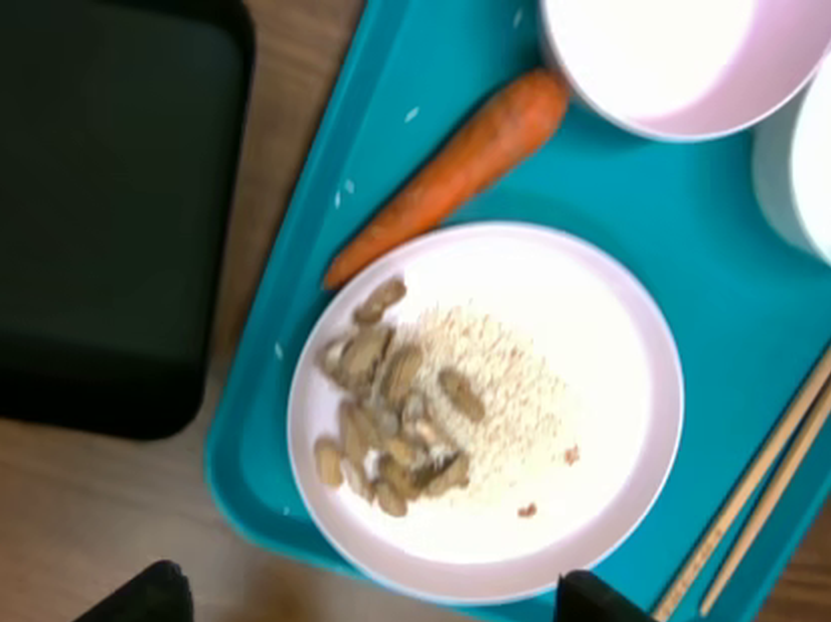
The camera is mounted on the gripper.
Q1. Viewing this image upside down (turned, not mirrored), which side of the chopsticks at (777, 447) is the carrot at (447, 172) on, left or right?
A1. Right.

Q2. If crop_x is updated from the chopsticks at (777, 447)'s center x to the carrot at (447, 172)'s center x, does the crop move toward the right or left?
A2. Left.

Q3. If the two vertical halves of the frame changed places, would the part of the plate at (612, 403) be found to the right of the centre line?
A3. No.

